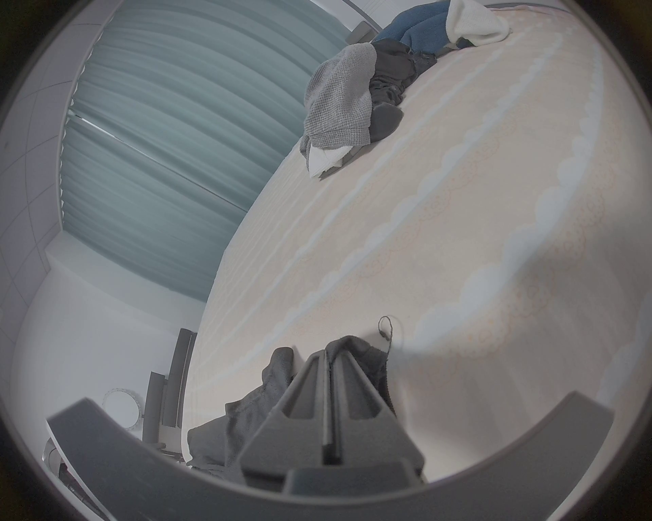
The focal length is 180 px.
The surface at [183, 242] vs the surface at [437, 188]: how much deeper into the scene is the first, in millimetres? Number only. 1449
Not the pixel distance, the real one: how far is the surface at [437, 188] from the surface at [183, 242], in millimetres? Number only. 2156
Depth estimate for the surface at [334, 325], please. Give it in millimetres. Number only. 128
What's the camera depth reading for the surface at [373, 111], in millimetres? Number only. 169
